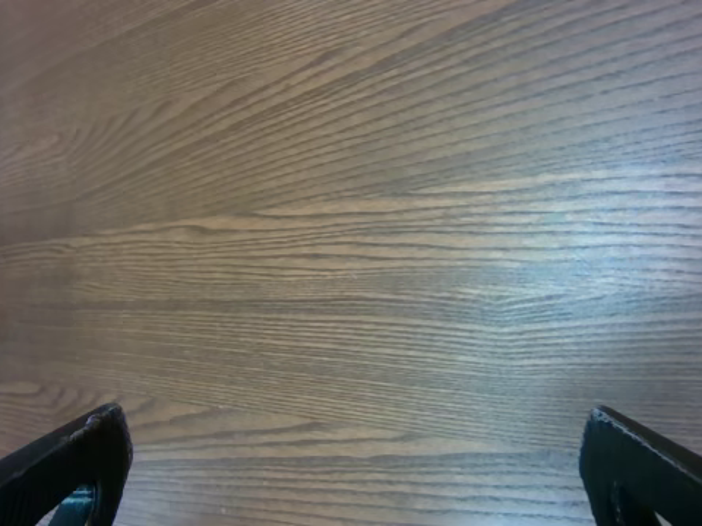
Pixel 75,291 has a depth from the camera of 0.505 m.
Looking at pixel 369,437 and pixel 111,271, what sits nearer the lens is pixel 369,437.
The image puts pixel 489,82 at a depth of 0.306 m.
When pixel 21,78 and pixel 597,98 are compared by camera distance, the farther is pixel 21,78.
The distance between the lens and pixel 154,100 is 0.465 m.
